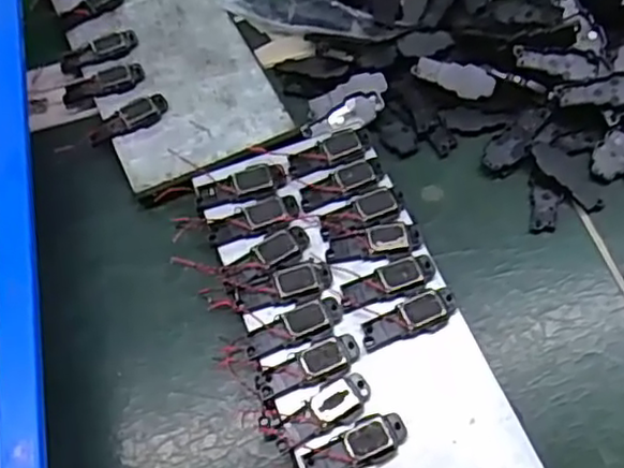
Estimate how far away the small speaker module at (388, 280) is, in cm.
27.9
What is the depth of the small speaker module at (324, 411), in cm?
25.4
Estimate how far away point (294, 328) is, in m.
0.267
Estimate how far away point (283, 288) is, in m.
0.276
